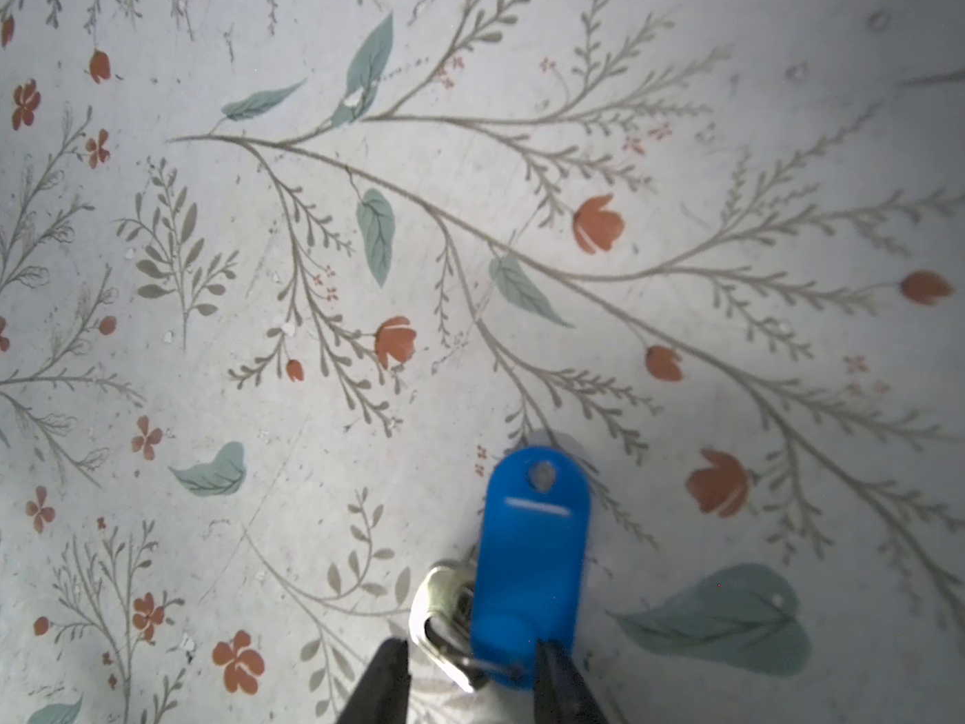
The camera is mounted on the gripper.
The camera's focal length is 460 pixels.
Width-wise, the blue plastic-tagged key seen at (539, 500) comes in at 0.022 meters.
